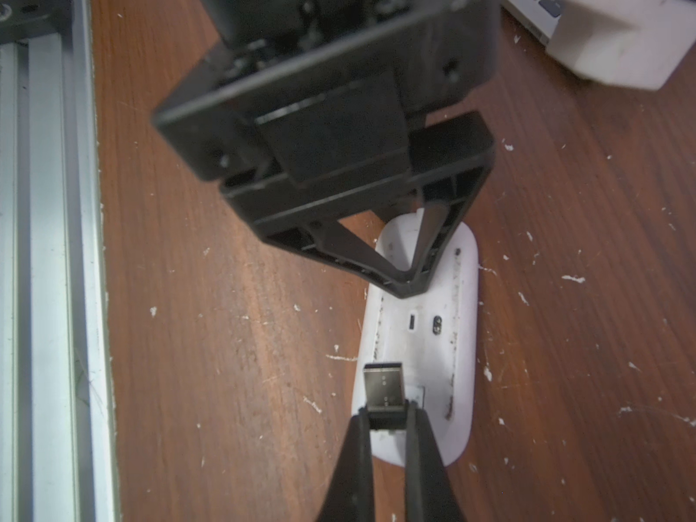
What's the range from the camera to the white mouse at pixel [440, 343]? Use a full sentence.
Along the camera's viewing axis, the white mouse at pixel [440, 343] is 13.5 cm out.

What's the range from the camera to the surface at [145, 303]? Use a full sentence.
Along the camera's viewing axis, the surface at [145, 303] is 18.5 cm out.

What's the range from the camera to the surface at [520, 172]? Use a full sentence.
Along the camera's viewing axis, the surface at [520, 172] is 17.2 cm out.

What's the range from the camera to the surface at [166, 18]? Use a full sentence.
Along the camera's viewing axis, the surface at [166, 18] is 23.6 cm out.

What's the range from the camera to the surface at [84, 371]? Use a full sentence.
Along the camera's viewing axis, the surface at [84, 371] is 18.3 cm out.

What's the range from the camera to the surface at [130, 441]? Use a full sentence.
Along the camera's viewing axis, the surface at [130, 441] is 16.8 cm out.

